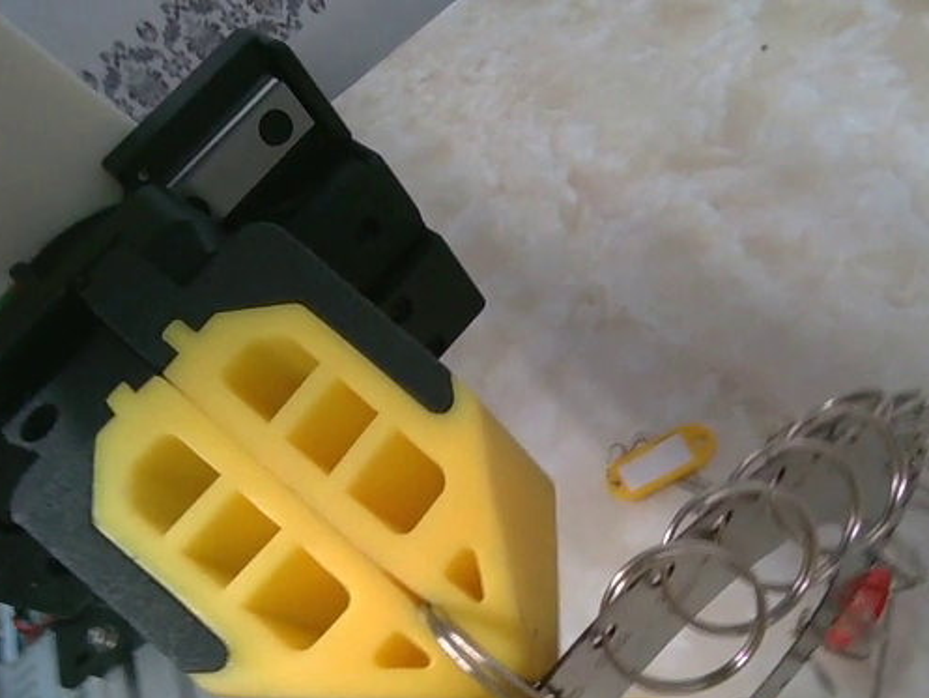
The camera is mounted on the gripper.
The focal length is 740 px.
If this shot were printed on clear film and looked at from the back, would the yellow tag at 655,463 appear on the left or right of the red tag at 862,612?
Right
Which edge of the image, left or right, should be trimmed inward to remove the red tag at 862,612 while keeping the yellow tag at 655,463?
Right
